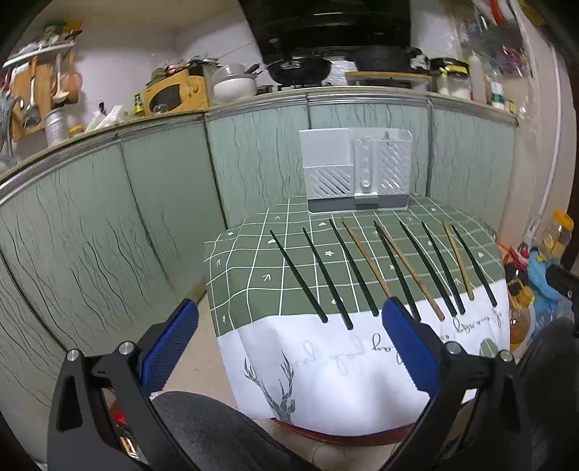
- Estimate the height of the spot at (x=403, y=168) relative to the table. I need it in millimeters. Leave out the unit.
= 102
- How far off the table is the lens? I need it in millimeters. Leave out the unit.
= 213
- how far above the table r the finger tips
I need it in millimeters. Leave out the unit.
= 116
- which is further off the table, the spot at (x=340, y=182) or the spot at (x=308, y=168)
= spot at (x=308, y=168)
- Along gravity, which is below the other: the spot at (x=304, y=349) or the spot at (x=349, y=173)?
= spot at (x=304, y=349)
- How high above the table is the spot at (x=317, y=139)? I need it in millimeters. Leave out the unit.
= 165
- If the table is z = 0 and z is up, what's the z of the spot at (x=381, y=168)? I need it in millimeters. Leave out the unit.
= 101
